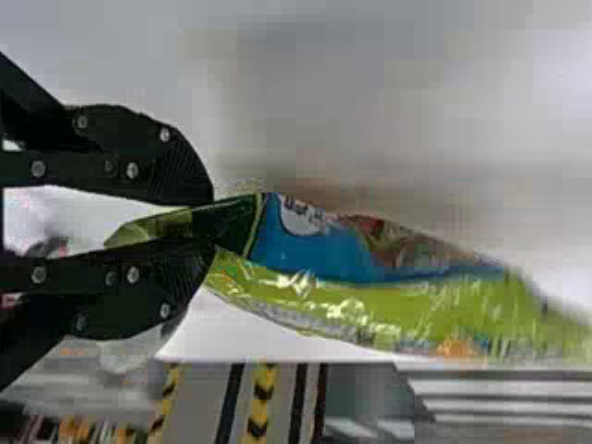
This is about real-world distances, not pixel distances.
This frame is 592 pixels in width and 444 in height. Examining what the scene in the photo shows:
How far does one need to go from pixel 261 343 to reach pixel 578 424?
231.05 inches

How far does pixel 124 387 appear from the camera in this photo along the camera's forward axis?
5304mm

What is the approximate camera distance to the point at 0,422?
8.580m

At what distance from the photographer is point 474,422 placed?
5242mm

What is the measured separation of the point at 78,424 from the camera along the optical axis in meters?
8.736

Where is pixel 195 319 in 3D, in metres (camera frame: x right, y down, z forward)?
(-0.126, 0.124, 0.527)

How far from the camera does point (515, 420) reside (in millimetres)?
4831

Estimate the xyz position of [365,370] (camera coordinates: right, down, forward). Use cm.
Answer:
(63.2, 134.9, 358.8)

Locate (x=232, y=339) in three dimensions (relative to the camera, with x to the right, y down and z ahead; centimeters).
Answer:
(-8.8, 16.6, 58.0)

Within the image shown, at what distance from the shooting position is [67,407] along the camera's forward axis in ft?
24.173

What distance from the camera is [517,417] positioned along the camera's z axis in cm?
466.7

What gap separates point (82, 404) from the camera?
684.7 cm

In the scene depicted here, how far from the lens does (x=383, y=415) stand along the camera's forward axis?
218.75 inches
